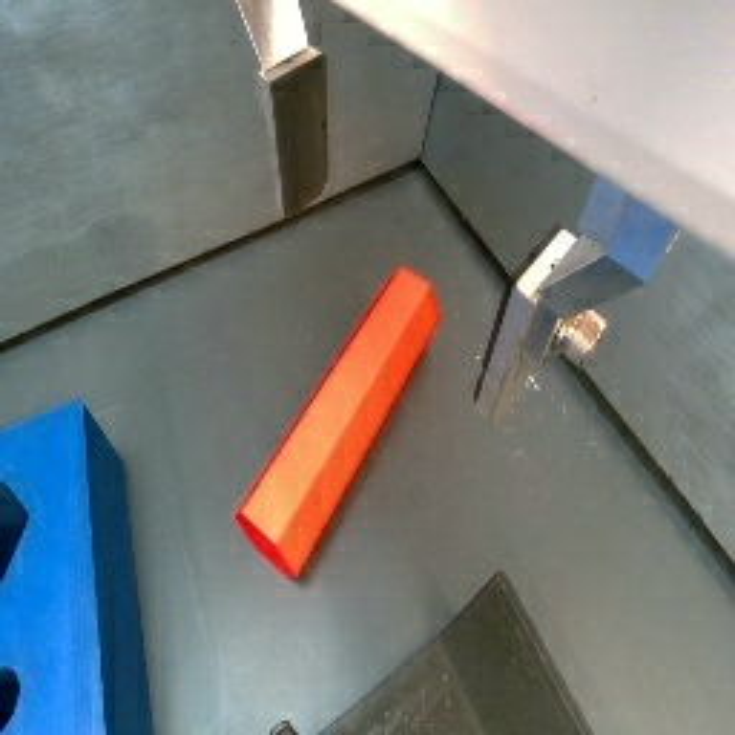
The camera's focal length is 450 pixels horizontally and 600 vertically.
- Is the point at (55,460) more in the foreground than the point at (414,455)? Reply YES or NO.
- YES.
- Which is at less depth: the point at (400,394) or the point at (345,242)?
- The point at (400,394) is nearer.
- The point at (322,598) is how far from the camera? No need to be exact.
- Maybe 23 cm.
